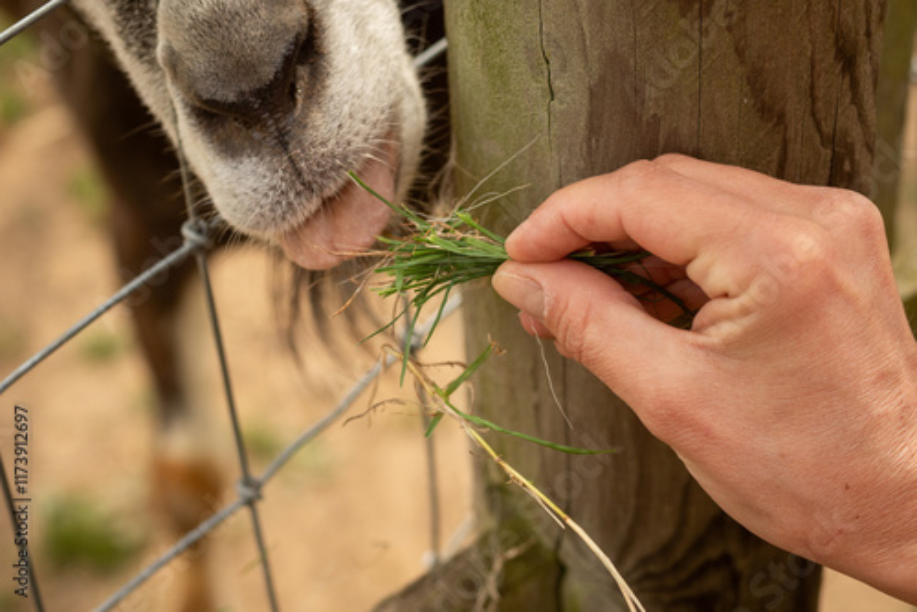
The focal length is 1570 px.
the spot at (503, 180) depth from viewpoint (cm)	43.7
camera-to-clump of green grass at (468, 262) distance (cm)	42.3
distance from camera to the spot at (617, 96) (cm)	40.0
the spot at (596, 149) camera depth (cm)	41.0
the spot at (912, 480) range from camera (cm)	38.1
